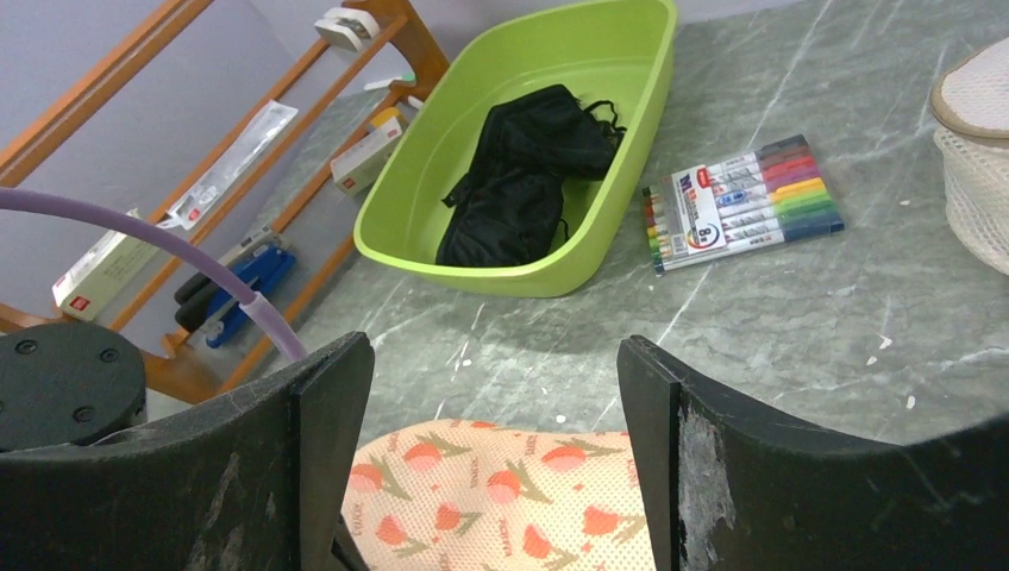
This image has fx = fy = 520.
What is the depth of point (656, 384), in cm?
10.9
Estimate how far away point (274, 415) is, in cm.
8.9
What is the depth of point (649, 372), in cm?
11.3
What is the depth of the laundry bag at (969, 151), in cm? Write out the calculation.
Actual size ≈ 12.4 cm
Edges: (969, 58), (969, 249)
Size in pixels = 249 - 58 = 191 px
Distance from the camera = focal length · actual size / size in pixels = 520 · 12.4 / 191 = 33.8 cm
